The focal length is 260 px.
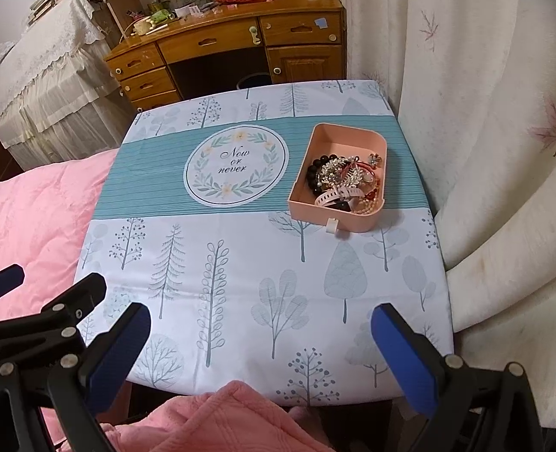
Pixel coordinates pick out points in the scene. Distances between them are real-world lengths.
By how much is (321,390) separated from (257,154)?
41.1cm

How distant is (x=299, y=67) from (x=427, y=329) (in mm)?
1144

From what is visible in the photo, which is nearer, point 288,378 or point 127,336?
point 127,336

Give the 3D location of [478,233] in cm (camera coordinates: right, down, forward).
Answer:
(25.7, 0.9, 26.3)

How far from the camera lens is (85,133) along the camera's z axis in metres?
1.283

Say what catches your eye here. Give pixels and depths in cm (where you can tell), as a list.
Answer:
- pink tray [339, 134]: 44.4 cm
- cream curtain [495, 147]
- pale pink strap [330, 194]: 35.5 cm
- jewelry [345, 179]: 39.5 cm

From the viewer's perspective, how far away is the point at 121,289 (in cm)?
38.8

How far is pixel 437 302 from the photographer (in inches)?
12.21

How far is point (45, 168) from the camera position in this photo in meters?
0.861

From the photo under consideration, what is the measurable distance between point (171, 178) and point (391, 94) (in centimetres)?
57.0

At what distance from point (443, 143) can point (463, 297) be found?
0.783 feet

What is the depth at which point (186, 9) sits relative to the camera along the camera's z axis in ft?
3.113

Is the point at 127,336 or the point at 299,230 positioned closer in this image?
the point at 127,336

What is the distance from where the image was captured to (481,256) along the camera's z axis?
24.7 cm

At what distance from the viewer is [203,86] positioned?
54.22 inches

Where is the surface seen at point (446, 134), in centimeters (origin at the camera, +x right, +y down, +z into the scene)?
(26.6, -14.2, 33.3)

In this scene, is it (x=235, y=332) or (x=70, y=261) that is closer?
(x=235, y=332)

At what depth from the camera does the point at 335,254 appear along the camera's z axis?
14.53 inches
